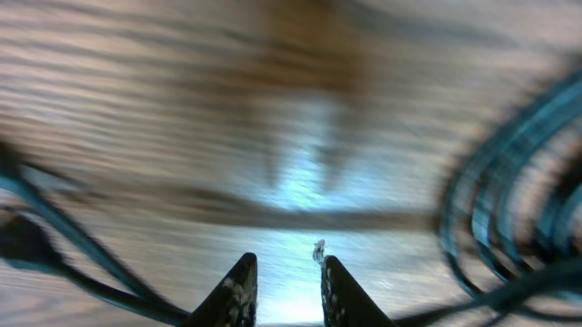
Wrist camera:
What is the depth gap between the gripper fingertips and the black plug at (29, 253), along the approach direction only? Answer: approximately 20 mm
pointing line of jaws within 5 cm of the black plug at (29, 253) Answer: no
